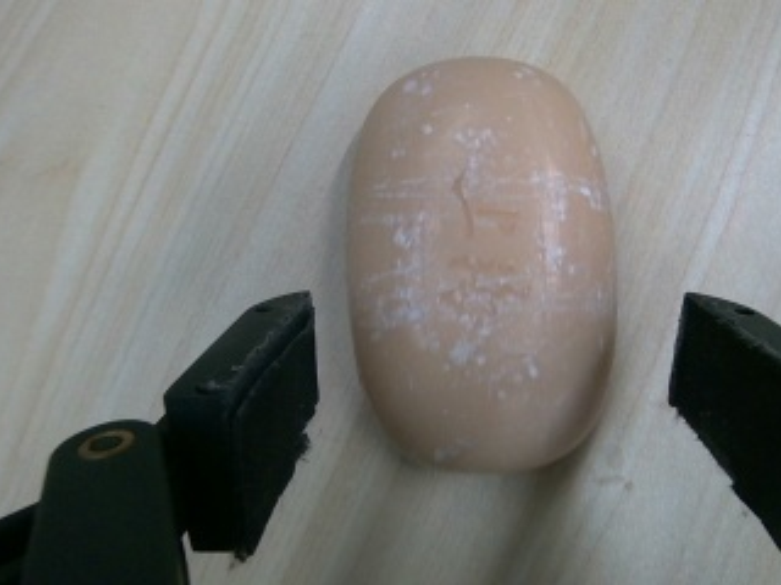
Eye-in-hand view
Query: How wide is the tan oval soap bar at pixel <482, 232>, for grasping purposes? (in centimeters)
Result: 5.6 centimeters or so.
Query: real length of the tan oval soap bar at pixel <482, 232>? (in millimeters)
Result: Best guess, 88 millimeters.
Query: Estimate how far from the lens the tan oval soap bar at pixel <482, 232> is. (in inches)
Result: It's roughly 4.2 inches from the lens.
